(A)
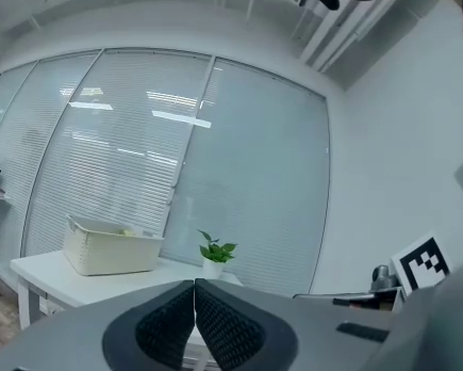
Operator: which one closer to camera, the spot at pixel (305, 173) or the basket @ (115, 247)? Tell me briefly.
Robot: The basket @ (115, 247) sits closer.
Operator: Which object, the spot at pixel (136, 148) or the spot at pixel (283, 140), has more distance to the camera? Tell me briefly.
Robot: The farther one is the spot at pixel (283, 140).
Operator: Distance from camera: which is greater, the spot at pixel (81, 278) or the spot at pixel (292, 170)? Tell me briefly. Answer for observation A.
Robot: The spot at pixel (292, 170).
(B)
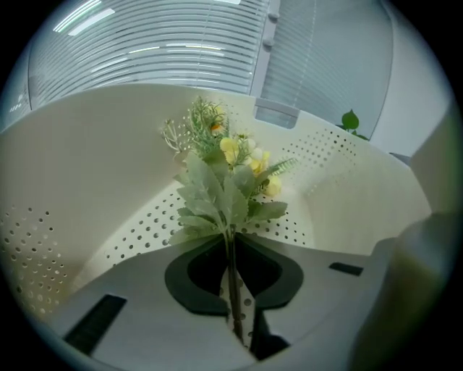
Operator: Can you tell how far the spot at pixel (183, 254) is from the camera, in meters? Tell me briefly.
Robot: Around 0.063 meters.
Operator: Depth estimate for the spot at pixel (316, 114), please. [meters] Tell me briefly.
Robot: Depth: 0.334 meters.
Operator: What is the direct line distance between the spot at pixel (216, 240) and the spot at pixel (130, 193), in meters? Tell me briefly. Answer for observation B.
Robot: They're about 0.110 meters apart.
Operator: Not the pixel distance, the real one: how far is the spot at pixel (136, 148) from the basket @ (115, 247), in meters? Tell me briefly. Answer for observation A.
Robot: approx 0.715 meters
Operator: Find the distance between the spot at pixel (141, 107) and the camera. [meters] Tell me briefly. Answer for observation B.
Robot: Approximately 0.073 meters.
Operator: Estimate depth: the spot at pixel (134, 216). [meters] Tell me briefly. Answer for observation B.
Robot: Depth: 0.107 meters.
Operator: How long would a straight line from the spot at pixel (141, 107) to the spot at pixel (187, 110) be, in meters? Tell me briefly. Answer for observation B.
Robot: Estimated: 0.070 meters.
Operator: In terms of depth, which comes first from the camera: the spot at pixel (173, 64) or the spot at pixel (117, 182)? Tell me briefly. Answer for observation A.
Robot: The spot at pixel (117, 182) is in front.
